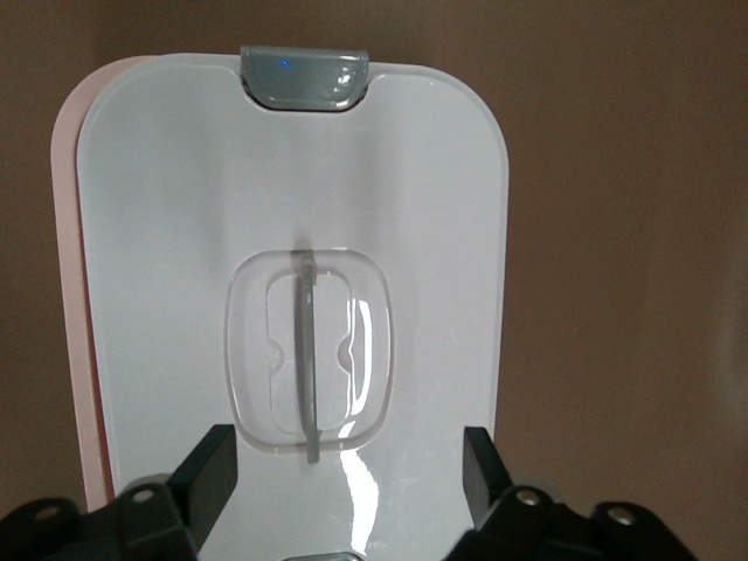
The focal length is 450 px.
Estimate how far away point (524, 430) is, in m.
0.459
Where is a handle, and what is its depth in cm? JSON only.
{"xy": [310, 357], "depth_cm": 26.0}
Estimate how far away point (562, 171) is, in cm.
41.5
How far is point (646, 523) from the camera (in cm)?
9.7
